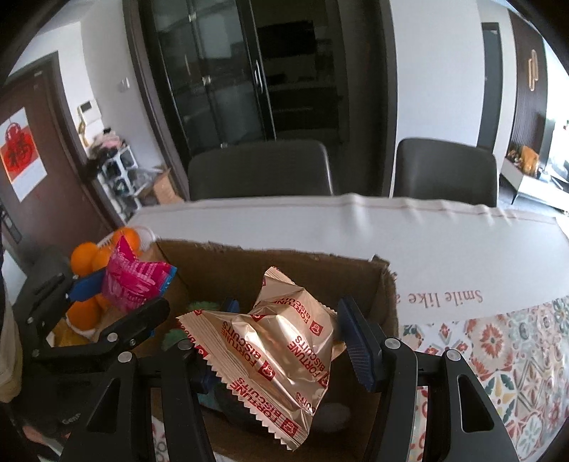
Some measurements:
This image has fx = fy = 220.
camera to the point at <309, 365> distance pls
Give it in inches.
Roughly 3.6 in
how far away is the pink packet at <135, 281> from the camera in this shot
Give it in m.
Roughly 0.121 m
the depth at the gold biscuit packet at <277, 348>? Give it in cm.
Roughly 8.8 cm
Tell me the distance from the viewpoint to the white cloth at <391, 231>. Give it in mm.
Roughly 376 mm
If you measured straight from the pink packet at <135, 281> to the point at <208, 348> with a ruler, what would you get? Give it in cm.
Roughly 8.5 cm
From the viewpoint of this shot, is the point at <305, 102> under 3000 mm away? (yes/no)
Yes
